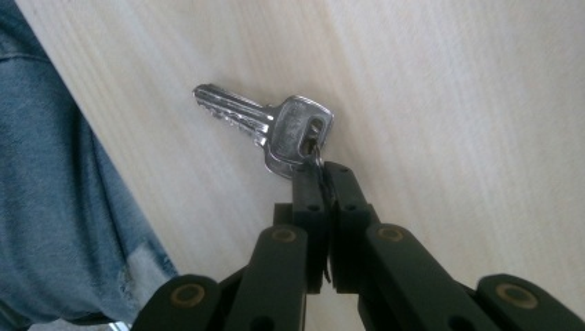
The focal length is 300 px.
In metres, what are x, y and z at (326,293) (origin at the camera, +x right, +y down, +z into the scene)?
(0.017, 0.064, 0.150)

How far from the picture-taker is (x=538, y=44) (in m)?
0.10

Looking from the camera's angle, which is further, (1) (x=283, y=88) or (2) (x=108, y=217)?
(2) (x=108, y=217)

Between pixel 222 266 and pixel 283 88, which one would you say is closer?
pixel 283 88

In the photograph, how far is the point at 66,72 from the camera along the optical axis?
0.398ft

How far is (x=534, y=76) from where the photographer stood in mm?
105

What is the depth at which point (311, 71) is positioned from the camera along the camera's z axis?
0.369 ft

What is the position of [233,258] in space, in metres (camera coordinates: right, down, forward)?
(-0.028, 0.045, 0.144)

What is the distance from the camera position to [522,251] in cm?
13.0

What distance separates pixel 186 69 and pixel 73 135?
0.417 ft

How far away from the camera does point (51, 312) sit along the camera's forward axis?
0.22 metres

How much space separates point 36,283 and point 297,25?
243mm

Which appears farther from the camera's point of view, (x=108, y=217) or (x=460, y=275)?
(x=108, y=217)

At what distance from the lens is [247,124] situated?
0.12 m

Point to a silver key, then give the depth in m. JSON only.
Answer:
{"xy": [276, 127], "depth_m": 0.118}

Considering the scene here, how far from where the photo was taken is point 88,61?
11.9cm

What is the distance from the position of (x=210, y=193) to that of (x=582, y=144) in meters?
0.15

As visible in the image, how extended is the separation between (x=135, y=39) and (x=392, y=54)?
9.7cm
